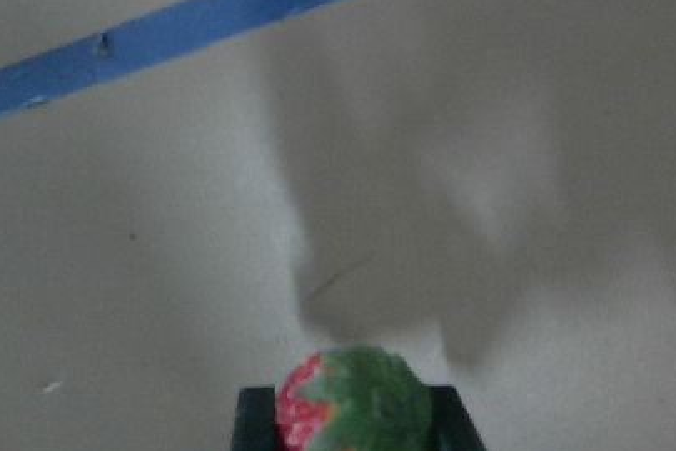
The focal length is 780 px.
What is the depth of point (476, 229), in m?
0.154
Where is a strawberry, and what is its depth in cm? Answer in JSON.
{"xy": [351, 405], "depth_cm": 12.9}
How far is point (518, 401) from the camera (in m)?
0.165
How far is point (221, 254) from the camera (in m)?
0.170
